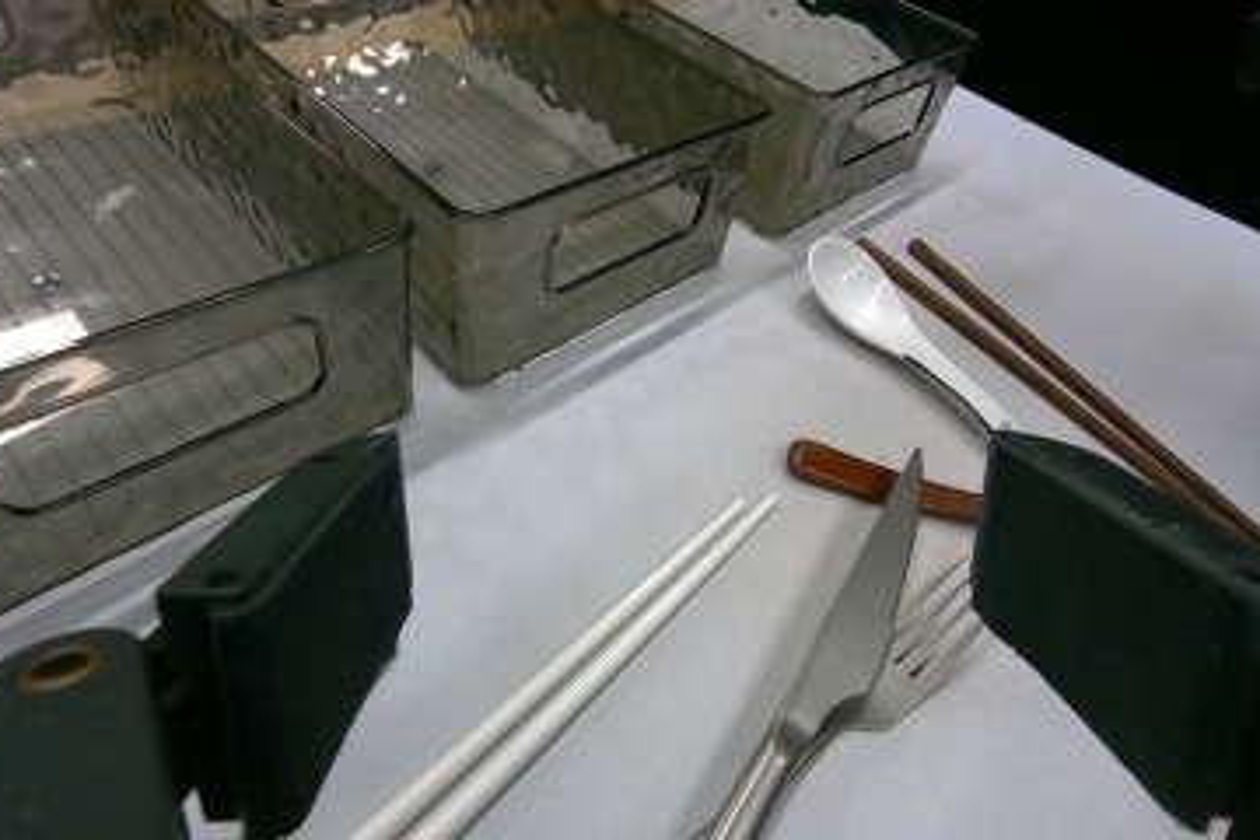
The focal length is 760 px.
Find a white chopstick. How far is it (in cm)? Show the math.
Position in the image: (635, 617)
Edges: (557, 657), (594, 699)
Apparent span = √((594 - 557)² + (699 - 657)²) = 56 px
Actual span ≈ 1.6 cm
Depth = focal length × actual span / apparent span = 760 × 1.6 / 56 = 21.7 cm
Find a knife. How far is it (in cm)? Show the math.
Position in the image: (848, 652)
Edges: (813, 644), (872, 676)
Apparent span = √((872 - 813)² + (676 - 644)²) = 67 px
Actual span ≈ 1.9 cm
Depth = focal length × actual span / apparent span = 760 × 1.9 / 67 = 21.6 cm
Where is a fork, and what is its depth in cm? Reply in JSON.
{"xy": [939, 624], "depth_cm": 24.9}
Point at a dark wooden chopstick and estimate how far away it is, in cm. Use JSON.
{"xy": [1135, 446], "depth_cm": 32.4}
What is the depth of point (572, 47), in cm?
37.9
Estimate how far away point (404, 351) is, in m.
0.245
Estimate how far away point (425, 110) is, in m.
0.406
